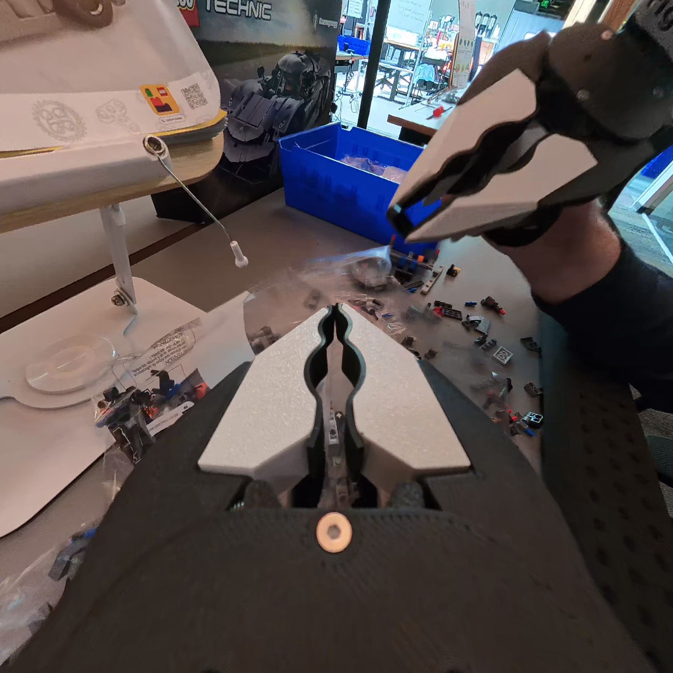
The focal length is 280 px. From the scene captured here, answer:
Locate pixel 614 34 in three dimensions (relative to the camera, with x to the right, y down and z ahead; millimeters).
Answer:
(146, -159, 149)

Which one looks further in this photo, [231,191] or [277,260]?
[231,191]

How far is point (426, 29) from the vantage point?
13.379 feet

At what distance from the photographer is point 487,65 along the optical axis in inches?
5.75

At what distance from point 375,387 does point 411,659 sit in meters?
0.055

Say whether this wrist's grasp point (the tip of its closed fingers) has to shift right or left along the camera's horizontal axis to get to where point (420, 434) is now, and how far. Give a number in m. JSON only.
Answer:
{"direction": "right", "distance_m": 0.021}

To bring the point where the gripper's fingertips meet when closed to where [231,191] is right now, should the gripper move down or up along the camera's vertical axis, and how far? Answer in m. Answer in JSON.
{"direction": "up", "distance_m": 0.220}

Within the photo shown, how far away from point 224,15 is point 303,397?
1.572 ft

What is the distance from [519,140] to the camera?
16.1 centimetres

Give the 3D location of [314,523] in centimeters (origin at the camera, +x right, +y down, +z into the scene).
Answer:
(-0.4, 3.4, 5.1)

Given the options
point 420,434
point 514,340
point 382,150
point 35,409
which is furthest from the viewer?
point 382,150

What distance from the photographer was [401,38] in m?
4.234

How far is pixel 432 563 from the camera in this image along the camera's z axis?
45mm

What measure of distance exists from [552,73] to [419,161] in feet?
0.276

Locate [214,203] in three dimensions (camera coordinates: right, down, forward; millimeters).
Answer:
(-191, -208, 442)

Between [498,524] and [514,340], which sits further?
[514,340]

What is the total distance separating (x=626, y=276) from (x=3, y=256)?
0.660 metres

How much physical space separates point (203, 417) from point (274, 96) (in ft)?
1.810

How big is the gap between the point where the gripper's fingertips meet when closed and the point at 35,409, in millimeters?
262

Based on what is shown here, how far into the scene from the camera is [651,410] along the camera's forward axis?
1298 mm

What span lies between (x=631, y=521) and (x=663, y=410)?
18.1 cm

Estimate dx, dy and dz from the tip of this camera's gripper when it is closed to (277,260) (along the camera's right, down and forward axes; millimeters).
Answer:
(-85, -93, 255)

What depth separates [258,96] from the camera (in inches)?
16.62

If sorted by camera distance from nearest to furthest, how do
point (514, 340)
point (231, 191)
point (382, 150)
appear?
point (514, 340), point (231, 191), point (382, 150)

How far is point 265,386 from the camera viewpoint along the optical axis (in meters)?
0.085

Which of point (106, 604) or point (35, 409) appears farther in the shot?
point (35, 409)

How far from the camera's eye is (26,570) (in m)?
0.168
